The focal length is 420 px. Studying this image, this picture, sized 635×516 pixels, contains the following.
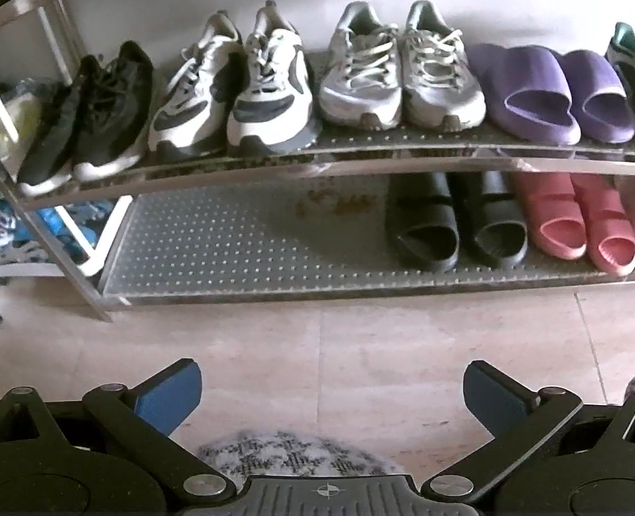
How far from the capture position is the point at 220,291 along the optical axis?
672mm

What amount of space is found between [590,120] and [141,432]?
1.775 feet

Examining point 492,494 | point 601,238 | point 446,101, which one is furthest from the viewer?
point 601,238

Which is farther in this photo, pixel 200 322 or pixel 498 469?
pixel 200 322

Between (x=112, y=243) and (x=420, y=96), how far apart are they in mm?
650

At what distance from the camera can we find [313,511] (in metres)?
0.053

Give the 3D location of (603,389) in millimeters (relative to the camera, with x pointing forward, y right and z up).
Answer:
(527, 458, -209)

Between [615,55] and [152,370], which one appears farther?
[152,370]

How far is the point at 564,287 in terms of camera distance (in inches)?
24.44

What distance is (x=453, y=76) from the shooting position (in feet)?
1.314

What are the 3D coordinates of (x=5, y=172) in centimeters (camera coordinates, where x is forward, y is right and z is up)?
(44.8, -43.2, 12.1)

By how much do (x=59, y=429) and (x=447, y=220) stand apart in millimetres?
625

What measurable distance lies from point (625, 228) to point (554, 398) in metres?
0.702

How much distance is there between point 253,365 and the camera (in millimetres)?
636

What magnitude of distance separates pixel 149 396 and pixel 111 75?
0.507 meters

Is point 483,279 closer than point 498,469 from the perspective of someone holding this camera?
No

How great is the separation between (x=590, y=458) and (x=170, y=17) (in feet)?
2.352

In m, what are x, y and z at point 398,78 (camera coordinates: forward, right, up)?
(0.399, 0.082, 0.187)

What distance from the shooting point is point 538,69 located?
387 mm

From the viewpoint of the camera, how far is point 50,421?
0.070m

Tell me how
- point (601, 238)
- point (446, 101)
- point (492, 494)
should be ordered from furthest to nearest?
point (601, 238) > point (446, 101) > point (492, 494)

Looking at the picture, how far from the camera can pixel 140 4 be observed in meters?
0.533

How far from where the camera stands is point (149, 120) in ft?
1.532
